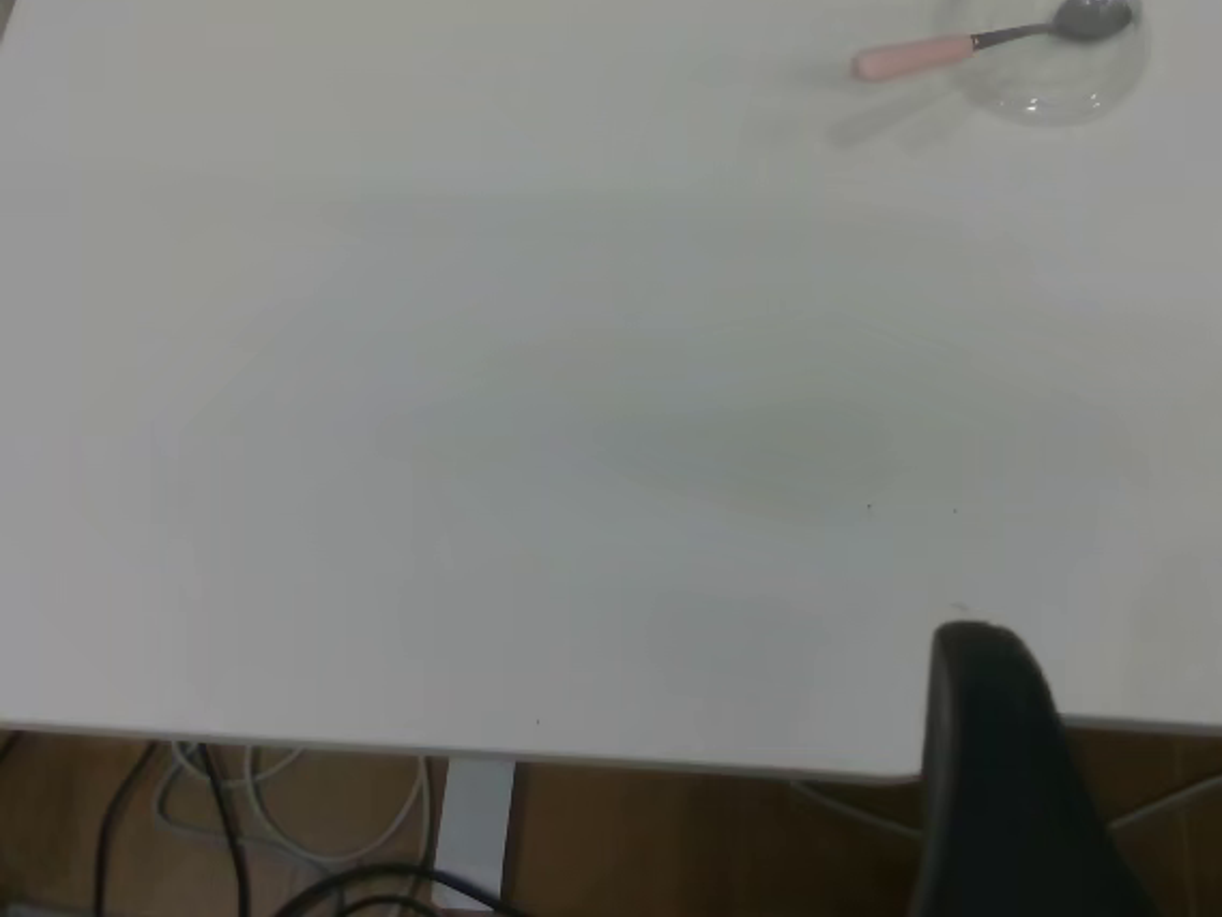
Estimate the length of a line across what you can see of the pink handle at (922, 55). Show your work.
Real size ≈ 5.2 cm
Edges: (852, 69), (970, 46)
Size in pixels = √((970 − 852)² + (69 − 46)²) = 120 px
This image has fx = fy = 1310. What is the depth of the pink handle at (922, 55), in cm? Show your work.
Depth = focal length × real size ÷ size in pixels = 1310 × 5.2 ÷ 120 = 56.8 cm
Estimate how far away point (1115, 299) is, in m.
0.52
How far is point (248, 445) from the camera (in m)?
0.49
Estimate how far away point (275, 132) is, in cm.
55.1
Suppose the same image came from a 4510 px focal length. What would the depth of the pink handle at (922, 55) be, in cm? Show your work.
Depth = focal length × real size ÷ size in pixels = 4510 × 5.2 ÷ 120 = 195.4 cm
